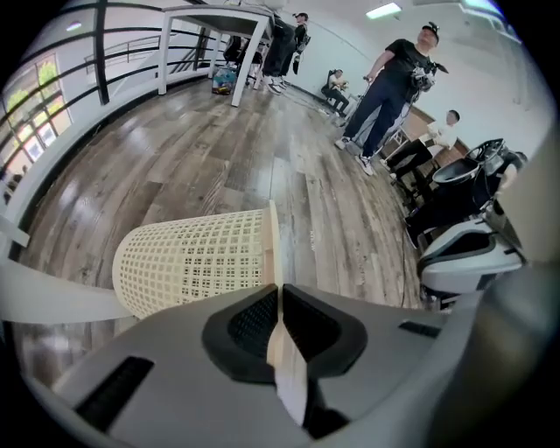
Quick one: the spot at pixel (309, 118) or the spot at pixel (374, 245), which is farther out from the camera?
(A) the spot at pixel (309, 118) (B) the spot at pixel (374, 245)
(A)

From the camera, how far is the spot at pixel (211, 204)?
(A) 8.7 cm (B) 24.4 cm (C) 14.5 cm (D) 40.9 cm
(D)

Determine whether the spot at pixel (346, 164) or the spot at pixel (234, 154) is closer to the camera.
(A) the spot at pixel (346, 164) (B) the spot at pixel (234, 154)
(B)

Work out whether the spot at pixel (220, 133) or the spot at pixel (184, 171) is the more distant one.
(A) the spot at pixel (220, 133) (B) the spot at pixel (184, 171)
(A)

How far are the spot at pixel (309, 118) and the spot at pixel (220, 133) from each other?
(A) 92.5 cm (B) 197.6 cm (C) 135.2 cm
(C)

